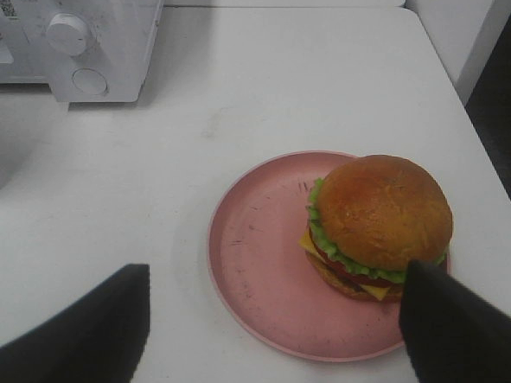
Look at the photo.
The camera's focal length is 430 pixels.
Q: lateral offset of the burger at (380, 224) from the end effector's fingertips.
Right 3.0 inches.
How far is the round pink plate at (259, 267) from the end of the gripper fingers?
10.2 inches.
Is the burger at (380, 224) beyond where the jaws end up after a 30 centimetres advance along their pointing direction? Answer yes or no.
No.
